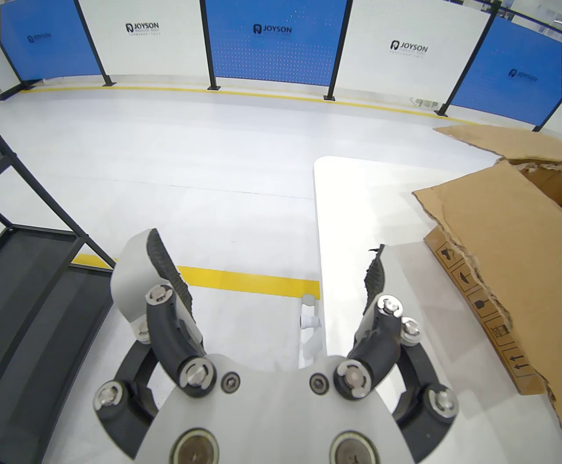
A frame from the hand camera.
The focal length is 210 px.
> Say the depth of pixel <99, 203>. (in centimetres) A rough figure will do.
It's roughly 126 cm from the lens.
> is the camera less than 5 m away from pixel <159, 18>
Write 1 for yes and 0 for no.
1
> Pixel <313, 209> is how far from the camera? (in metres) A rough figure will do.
Close to 1.33 m.
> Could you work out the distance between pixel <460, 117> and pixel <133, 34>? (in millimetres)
Estimated: 3895 mm.
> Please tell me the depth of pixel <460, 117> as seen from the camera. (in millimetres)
I'd say 2413 mm.
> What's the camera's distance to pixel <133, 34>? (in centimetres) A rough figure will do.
It's about 206 cm away.
